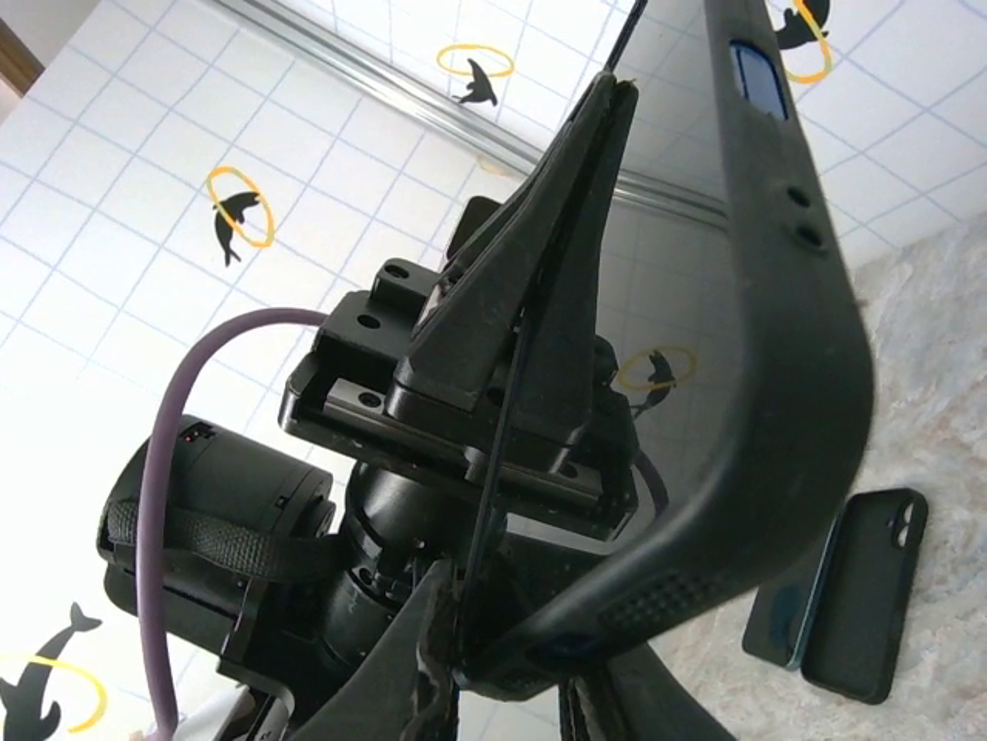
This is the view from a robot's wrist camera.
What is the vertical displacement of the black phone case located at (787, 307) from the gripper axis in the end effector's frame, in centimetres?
Up: 5.8 cm
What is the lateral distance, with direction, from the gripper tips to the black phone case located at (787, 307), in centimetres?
Right: 1.8 cm
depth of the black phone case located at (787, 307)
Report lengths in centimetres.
Roughly 4.2 cm
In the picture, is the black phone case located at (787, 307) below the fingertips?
No
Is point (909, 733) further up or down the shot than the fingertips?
Down
